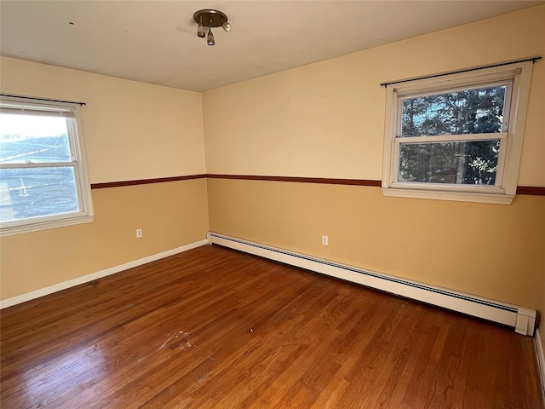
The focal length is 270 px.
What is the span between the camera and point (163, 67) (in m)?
2.84

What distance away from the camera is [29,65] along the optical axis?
8.35 ft

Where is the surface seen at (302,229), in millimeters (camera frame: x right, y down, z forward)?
(361, 300, 3248)

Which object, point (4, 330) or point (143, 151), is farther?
point (143, 151)

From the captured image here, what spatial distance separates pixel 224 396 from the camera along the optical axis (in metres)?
1.57

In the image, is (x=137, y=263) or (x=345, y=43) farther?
(x=137, y=263)

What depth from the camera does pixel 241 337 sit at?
2.08 m

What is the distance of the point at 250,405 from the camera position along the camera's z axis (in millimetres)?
1513

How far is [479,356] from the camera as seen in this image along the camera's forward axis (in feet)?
6.00

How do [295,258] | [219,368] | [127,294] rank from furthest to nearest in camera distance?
[295,258] > [127,294] > [219,368]

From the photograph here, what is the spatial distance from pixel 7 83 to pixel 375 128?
336 centimetres

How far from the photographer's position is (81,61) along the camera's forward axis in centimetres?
260

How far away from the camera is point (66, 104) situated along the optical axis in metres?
2.80

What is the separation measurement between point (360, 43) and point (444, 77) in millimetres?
731

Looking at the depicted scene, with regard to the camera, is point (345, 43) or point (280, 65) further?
point (280, 65)

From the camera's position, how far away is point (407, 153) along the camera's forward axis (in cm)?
248

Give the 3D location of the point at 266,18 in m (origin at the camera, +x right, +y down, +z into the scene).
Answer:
(-0.04, -1.28, 1.88)

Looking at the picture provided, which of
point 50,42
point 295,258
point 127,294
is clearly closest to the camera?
point 50,42

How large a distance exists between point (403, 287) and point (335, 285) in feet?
2.14

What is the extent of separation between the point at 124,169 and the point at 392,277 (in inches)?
128

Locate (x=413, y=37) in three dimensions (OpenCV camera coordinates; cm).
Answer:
(116, -137, 224)

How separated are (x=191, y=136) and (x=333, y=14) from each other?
267cm

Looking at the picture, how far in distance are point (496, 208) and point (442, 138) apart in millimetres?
671
